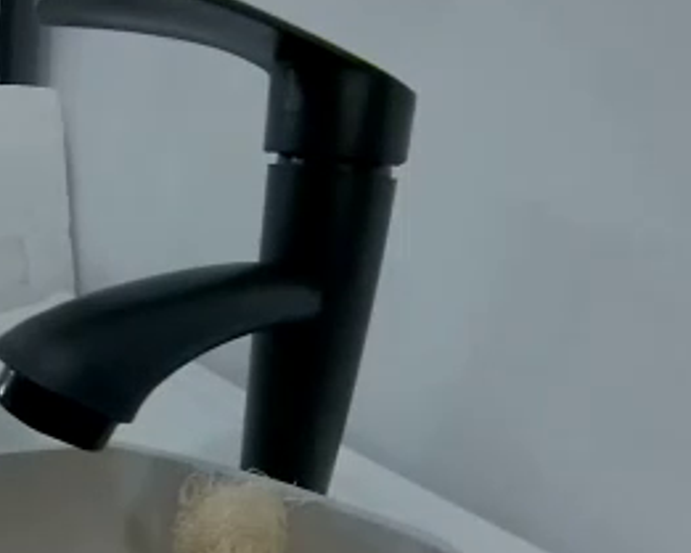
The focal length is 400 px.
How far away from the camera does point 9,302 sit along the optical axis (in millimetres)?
321

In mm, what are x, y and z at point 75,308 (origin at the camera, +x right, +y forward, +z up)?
(-47, 60, -4)

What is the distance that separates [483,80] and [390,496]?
207mm

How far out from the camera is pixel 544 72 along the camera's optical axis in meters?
0.176

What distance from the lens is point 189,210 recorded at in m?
0.291

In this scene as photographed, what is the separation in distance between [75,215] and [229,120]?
23.3 centimetres

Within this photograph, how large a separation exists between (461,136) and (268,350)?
0.143 m

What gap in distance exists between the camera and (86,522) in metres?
0.104

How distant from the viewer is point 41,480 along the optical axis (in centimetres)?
10.2

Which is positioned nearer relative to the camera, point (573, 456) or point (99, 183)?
point (573, 456)

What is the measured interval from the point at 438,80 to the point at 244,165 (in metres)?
0.131

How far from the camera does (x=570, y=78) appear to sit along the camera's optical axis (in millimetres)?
170

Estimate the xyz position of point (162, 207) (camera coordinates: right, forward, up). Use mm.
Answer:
(-144, 305, 61)

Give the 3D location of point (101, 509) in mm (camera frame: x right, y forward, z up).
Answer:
(-85, 108, -81)

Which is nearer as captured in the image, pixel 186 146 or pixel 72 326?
pixel 72 326

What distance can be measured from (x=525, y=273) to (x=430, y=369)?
6.8 cm

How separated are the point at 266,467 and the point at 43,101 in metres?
0.432

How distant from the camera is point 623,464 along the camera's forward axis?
0.166 metres

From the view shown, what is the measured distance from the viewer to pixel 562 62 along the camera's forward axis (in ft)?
0.560

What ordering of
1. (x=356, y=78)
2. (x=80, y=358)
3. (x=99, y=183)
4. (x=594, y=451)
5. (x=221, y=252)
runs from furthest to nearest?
(x=99, y=183)
(x=221, y=252)
(x=594, y=451)
(x=356, y=78)
(x=80, y=358)

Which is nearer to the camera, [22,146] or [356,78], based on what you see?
[356,78]

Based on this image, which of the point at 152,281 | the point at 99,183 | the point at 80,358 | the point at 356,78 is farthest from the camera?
the point at 99,183

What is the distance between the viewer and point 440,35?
0.195 meters
